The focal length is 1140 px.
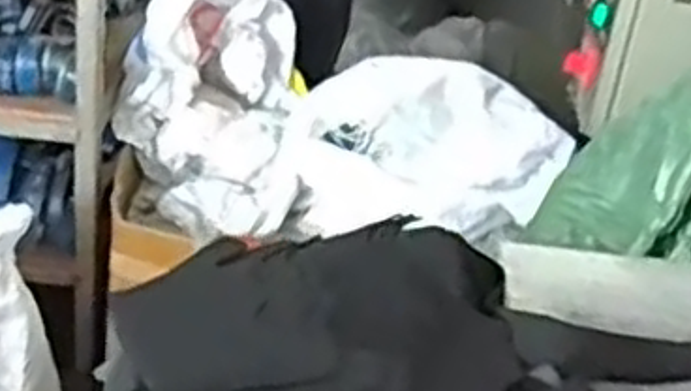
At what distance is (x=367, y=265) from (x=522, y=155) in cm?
93.0

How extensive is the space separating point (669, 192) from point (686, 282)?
8.3cm

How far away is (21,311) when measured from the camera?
1.684 metres

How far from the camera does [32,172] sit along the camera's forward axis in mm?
1991

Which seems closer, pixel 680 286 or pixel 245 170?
pixel 680 286

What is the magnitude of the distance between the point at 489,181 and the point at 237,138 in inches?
16.94

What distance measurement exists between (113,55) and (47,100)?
10.40 inches

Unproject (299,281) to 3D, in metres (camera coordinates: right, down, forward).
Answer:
(-0.034, 0.063, 0.839)

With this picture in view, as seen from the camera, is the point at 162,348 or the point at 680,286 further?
the point at 680,286

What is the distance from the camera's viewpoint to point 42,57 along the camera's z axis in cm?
181.5

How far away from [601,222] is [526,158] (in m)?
0.679

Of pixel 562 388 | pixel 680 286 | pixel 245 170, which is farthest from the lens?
pixel 245 170

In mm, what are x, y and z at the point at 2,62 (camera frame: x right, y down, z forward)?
(-556, -216, 1798)

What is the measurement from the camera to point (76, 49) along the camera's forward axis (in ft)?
5.732

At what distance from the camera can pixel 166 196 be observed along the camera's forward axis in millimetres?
1967

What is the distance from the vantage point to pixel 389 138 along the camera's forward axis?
171.9cm

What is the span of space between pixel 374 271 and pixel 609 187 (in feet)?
1.034

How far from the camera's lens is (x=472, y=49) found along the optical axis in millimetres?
2829

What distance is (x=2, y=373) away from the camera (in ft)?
5.694

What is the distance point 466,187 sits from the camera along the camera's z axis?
170.8 cm

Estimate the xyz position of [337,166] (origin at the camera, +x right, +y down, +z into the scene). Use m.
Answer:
(-0.015, -0.046, 1.793)

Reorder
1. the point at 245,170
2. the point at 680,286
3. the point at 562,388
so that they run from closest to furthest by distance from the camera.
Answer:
1. the point at 562,388
2. the point at 680,286
3. the point at 245,170
